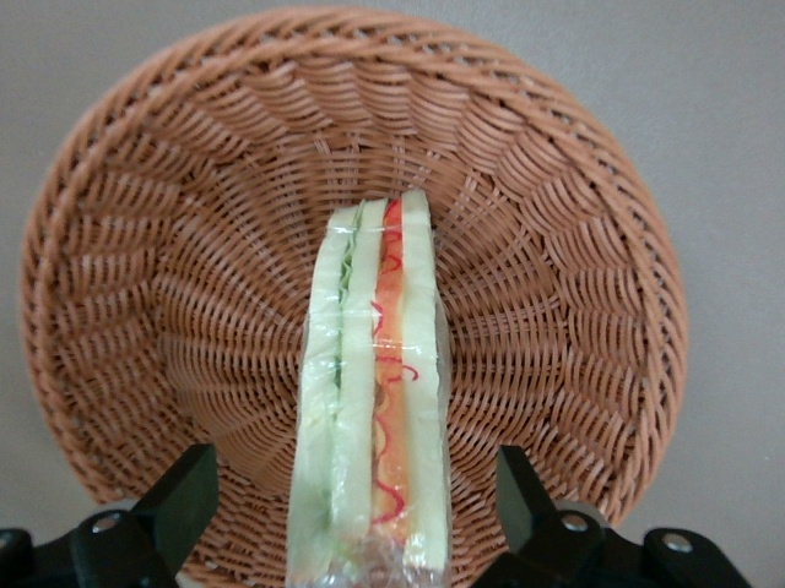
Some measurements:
From where the fingers are now, what move reaches the sandwich at pixel [374, 368]? Give all three directions. I need it in metres. Just the number. Use signs: + is right and up and forward. [0.005, 0.027, 0.009]
How far does the TCP still need to travel forward to reach the level of the basket at pixel [147, 245], in metres? Just the number. 0.091
What is the two-direction offset between the gripper axis and the basket at pixel [147, 245], in metres? Just the number. Use signs: + is right and up. [-0.114, 0.066]
